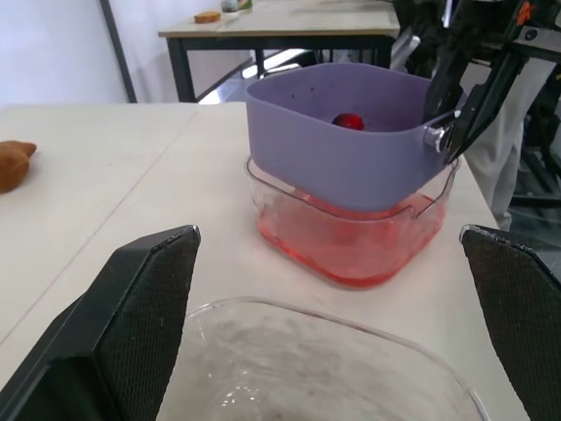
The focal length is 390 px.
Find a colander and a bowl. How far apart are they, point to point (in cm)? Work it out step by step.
Colander: pixel (345, 154), depth: about 23.6 cm
Bowl: pixel (315, 367), depth: about 24.8 cm
Gap in the image plane: about 13.7 cm
Depth gap = 24.8 - 23.6 = 1.2 cm
Straight-line distance = sqrt(gap in the image plane^2 + depth gap^2) = sqrt(13.7^2 + 1.2^2) = 13.8 cm
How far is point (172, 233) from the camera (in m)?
0.09
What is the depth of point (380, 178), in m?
0.24
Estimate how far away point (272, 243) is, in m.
0.34
